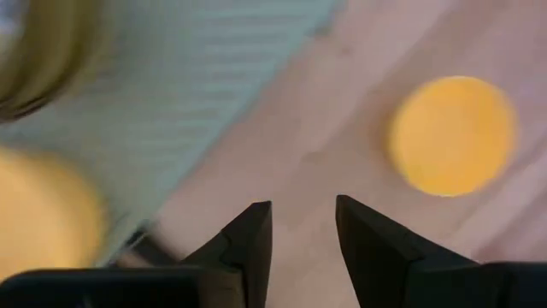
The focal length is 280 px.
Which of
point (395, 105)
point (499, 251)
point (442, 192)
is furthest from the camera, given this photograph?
point (499, 251)

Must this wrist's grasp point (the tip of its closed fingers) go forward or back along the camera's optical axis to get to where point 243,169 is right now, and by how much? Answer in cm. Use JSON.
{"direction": "forward", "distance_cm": 21.7}

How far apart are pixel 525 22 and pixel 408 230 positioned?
363 mm

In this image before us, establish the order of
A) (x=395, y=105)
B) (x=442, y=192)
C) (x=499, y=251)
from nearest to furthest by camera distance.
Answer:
1. (x=442, y=192)
2. (x=395, y=105)
3. (x=499, y=251)

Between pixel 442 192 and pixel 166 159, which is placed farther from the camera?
pixel 166 159

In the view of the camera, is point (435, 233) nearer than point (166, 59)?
No

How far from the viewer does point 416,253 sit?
61 mm

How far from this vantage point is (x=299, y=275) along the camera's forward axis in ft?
1.143

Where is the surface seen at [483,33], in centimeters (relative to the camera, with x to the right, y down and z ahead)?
(22.8, -13.5, 30.0)

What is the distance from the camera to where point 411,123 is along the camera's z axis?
0.278 meters

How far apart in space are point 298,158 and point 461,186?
0.174 metres

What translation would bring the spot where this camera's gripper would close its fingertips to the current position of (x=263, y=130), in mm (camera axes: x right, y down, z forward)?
(-24, -49, 209)

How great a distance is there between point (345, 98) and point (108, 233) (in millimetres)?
314

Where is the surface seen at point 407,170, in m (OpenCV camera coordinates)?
(0.135, 0.014, 0.282)

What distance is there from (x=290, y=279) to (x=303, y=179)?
0.131 meters

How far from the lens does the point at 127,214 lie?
1.086ft

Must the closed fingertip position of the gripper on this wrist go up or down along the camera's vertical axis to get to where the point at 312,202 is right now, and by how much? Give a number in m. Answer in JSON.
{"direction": "down", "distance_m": 0.036}

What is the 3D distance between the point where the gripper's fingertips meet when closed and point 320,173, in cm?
22.1

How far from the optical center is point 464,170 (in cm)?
29.1

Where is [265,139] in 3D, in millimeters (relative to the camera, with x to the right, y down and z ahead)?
(-12, -20, 320)

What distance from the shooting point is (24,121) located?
31.6cm

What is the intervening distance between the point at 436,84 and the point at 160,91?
0.296 meters

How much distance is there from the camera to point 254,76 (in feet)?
1.012

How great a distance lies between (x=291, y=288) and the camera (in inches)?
13.83

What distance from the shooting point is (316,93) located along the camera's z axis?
0.311 meters

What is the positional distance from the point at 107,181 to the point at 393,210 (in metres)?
0.346
